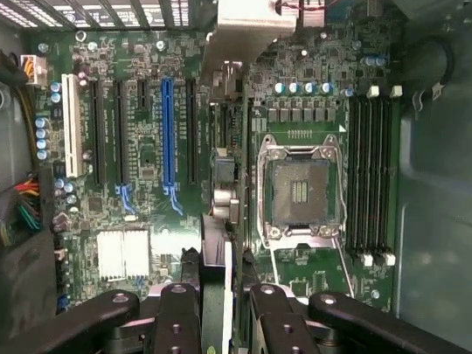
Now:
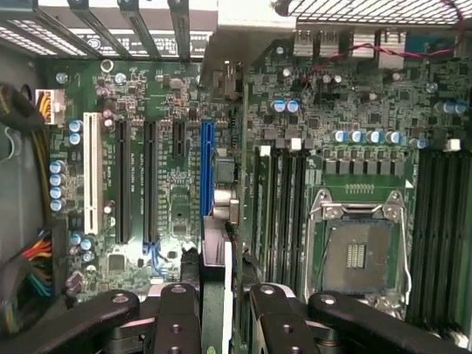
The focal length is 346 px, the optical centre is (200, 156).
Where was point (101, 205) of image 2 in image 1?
[80, 155]
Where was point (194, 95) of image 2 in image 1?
[155, 58]
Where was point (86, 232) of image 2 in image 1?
[68, 175]
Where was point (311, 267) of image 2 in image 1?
[262, 203]
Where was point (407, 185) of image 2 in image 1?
[341, 130]
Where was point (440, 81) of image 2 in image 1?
[363, 39]
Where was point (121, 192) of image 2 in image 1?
[96, 142]
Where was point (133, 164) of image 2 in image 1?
[106, 119]
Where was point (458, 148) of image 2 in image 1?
[377, 93]
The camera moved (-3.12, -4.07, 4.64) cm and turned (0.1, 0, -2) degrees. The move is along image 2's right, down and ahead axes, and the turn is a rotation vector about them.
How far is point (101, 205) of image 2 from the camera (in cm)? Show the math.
Same point in image 1: (80, 155)
Lens distortion: small
With the camera's turn undone = (80, 155) rotated by (-0.1, 0, 2) degrees = (80, 151)
Parallax in y = 151 − 205 = -54 px
Pixels from centre = 151 − 156 = -5 px
Depth = (focal length × move down − pixels from centre × move ahead) ÷ parallax = (346 × (-4.07) − (-5) × 4.64) ÷ (-54) = (-1408.22 − (-23.2)) ÷ (-54) = -1385.02 ÷ (-54) = 25.6 cm
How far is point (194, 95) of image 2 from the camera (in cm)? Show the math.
Same point in image 1: (155, 58)
Lens distortion: small
With the camera's turn undone = (155, 58) rotated by (-0.1, 0, 2) degrees = (158, 57)
Parallax in y = 57 − 95 = -38 px
Pixels from centre = 57 − 156 = -99 px
Depth = (focal length × move down − pixels from centre × move ahead) ÷ parallax = (346 × (-4.07) − (-99) × 4.64) ÷ (-38) = (-1408.22 − (-459.36)) ÷ (-38) = -948.86 ÷ (-38) = 25.0 cm
